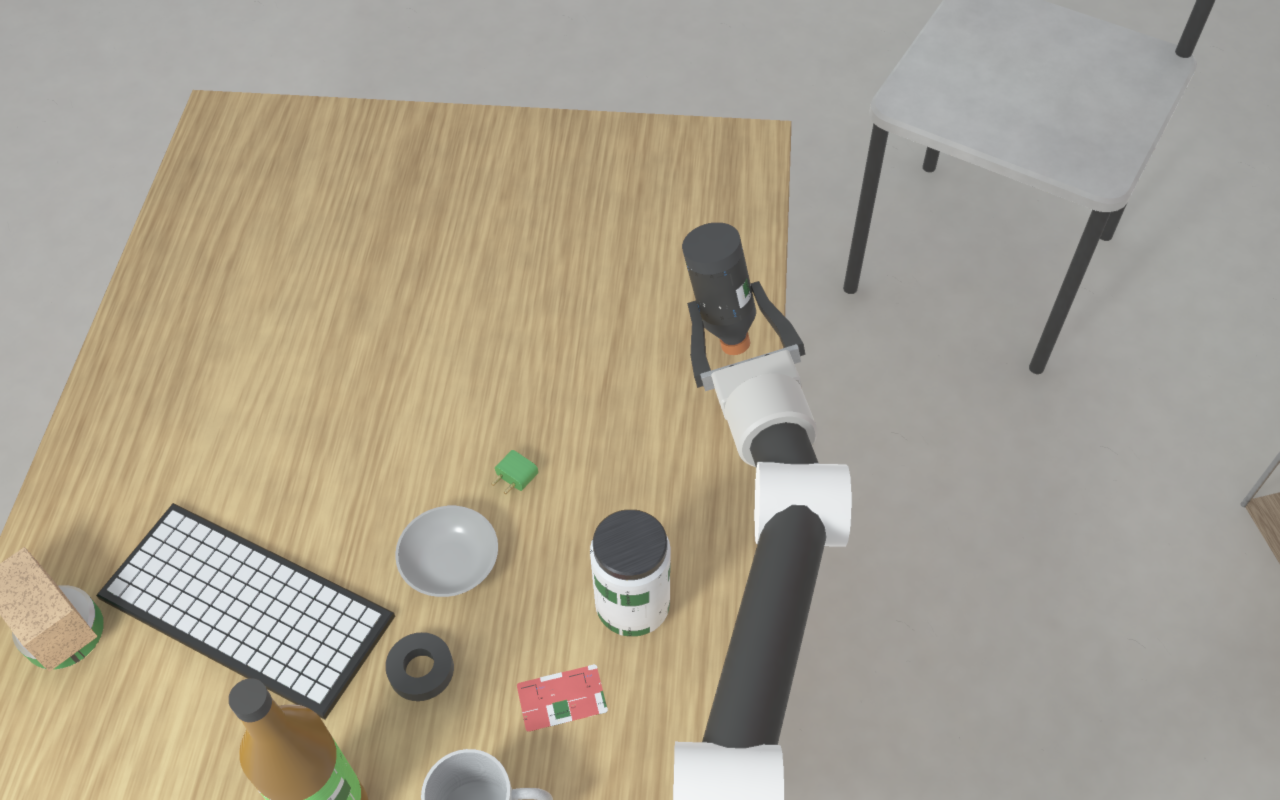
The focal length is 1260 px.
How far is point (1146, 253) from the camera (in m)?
2.48
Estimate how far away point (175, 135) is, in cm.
178.8
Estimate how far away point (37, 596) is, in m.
1.26
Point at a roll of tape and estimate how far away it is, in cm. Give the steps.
Location: (426, 682)
Opposite edges: (405, 636), (435, 696)
Size in pixels = sqrt((435 - 405)**2 + (696 - 636)**2) = 67 px
True size ~ 7.3 cm
Distance = focal length * true size / size in pixels = 1260 * 7.3 / 67 = 137.3 cm
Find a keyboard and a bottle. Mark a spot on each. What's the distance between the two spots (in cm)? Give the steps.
Keyboard: at (248, 609), depth ~ 134.6 cm
Bottle: at (721, 283), depth ~ 118.2 cm
Gap across the image ~ 59.8 cm
Depth gap = 134.6 - 118.2 = 16.4 cm
Total distance = sqrt(gap across the image**2 + depth gap**2) = sqrt(59.8**2 + 16.4**2) = 62.0 cm
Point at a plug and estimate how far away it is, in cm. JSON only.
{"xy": [515, 471], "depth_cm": 143.4}
